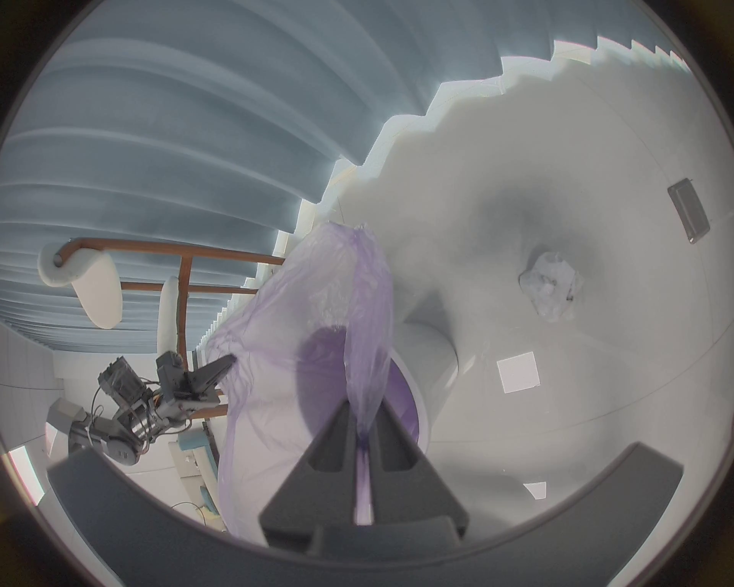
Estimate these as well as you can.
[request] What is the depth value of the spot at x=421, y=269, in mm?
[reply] 429 millimetres
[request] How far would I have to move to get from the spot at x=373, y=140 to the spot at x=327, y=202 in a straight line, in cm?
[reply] 26.2 centimetres
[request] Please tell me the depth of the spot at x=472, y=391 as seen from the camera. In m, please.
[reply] 0.342 metres
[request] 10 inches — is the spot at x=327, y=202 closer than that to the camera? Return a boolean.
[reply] false
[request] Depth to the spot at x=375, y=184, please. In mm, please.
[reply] 523 millimetres
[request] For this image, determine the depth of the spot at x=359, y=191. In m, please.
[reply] 0.560 metres
